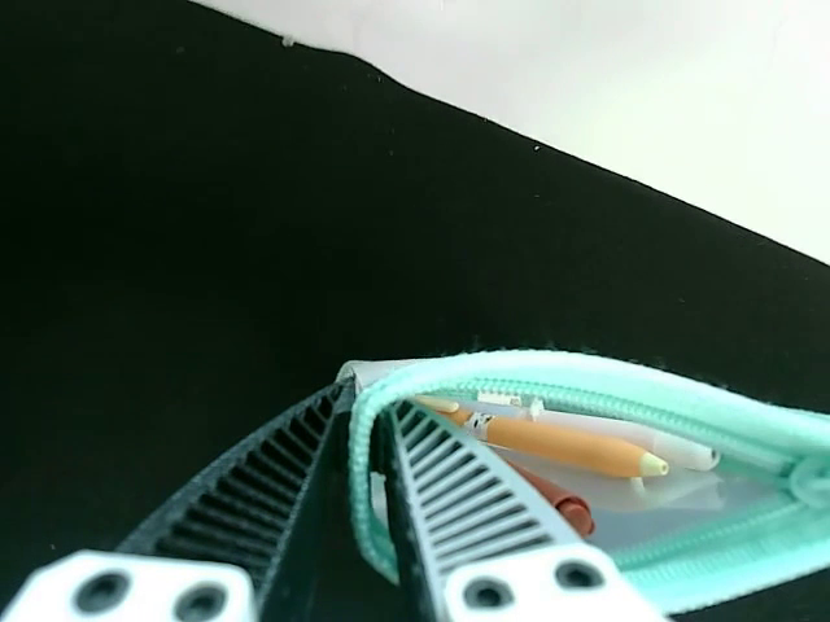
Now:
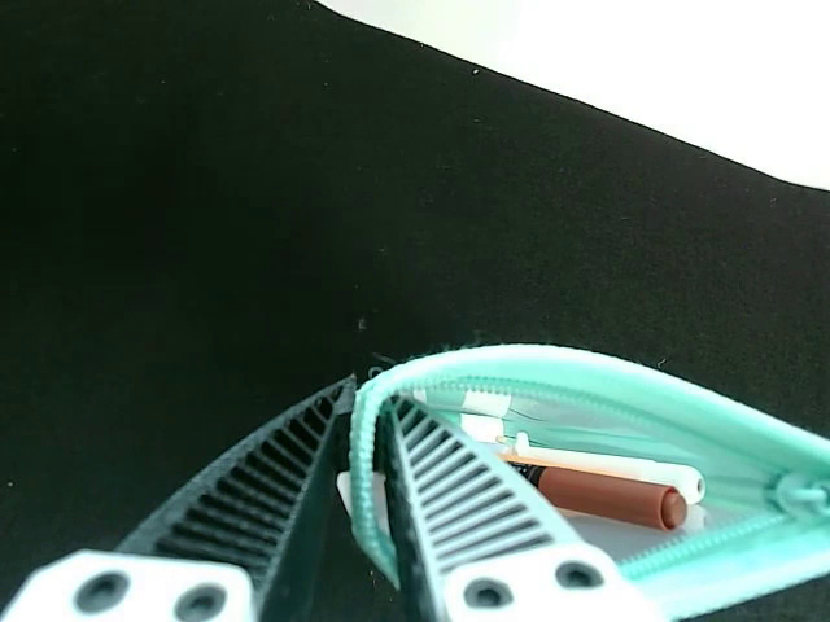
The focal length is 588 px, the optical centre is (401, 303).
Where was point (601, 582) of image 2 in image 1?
on the gripper
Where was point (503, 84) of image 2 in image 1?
[564, 161]
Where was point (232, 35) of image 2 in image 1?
[305, 102]
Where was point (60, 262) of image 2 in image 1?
[123, 313]
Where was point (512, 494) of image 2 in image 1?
on the gripper
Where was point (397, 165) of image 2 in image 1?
[457, 233]
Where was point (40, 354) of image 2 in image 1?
[95, 405]
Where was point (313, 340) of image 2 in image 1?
hidden
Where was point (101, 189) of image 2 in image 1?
[169, 243]
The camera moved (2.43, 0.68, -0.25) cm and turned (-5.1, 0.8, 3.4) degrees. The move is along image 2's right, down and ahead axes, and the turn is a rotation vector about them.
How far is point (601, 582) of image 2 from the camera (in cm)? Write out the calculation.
In image 1: it moves with the camera, so can't triangulate
Depth by eye ~ 7.3 cm
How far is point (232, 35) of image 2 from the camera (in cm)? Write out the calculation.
In image 1: (305, 102)
Lens distortion: small
Without the rotation = (305, 102) rotated by (5.1, -0.8, -3.4) degrees = (279, 48)
Disparity in x = 279 - 232 = 47 px
Pixels from centre = 279 - 401 = -122 px
Depth = (focal length * move right - pixels from centre * move ahead) / disparity = (588 * 2.43 - (-122) * (-0.25)) / 47 = (1428.84 - 30.5) / 47 = 1398.34 / 47 = 29.8 cm
